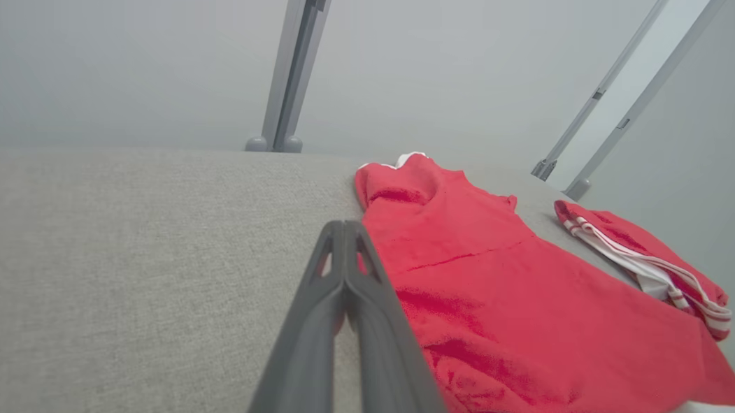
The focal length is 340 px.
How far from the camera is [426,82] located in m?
0.742

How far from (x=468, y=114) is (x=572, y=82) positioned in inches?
14.91

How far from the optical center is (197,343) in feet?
0.496

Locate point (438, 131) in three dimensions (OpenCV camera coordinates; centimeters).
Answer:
(17.7, -18.6, 86.3)

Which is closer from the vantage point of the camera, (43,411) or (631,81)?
(43,411)

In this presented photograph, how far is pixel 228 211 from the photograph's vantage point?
0.235 m

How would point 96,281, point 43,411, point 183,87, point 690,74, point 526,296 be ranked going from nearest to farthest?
point 43,411 < point 96,281 < point 526,296 < point 183,87 < point 690,74

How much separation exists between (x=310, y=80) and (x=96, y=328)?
21.54 inches

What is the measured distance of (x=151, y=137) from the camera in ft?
1.678

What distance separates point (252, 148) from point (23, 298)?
506mm

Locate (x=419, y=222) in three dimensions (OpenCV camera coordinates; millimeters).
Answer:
(34, 11, 227)

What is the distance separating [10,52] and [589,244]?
707 millimetres

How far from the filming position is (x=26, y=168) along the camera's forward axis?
209mm

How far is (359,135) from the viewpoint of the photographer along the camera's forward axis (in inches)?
29.41

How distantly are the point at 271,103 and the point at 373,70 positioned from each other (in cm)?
20.7

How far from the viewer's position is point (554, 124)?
110.1cm

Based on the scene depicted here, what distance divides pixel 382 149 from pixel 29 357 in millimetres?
729

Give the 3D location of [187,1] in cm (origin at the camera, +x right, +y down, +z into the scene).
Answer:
(-23.4, -26.8, 43.1)

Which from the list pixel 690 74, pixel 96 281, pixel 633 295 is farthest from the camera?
pixel 690 74

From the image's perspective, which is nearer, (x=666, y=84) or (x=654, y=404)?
(x=654, y=404)

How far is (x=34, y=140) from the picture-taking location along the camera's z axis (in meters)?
0.428

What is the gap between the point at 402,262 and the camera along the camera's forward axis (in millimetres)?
191
